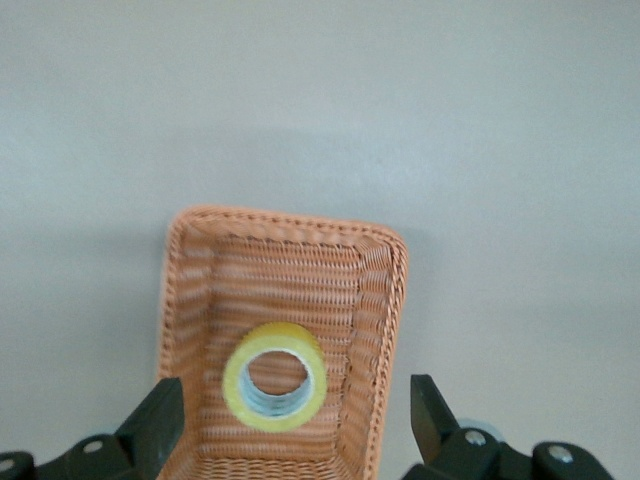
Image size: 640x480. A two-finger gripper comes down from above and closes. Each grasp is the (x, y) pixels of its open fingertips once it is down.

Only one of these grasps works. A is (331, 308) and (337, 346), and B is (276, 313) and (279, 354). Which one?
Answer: B

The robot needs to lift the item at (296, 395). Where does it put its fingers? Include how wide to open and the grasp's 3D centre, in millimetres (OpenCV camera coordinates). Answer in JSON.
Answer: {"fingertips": [[219, 364], [256, 369]], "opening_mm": 42, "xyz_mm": [-96, 142, 439]}

